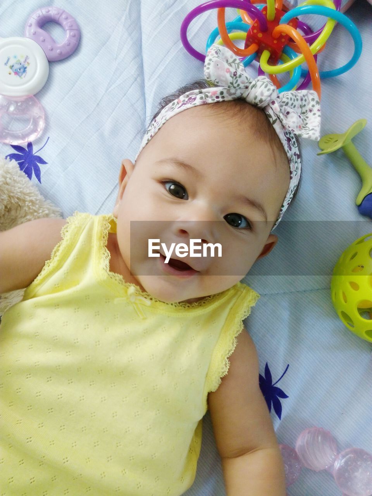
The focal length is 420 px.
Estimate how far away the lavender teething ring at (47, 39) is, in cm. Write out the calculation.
Edge pixels: (34, 12), (73, 53)
Actual span ≈ 5.0 cm
Span in pixels = √((73 − 34)² + (53 − 12)²) = 57 px
Depth = focal length × actual span / span in pixels = 420 × 5.0 / 57 = 36.8 cm
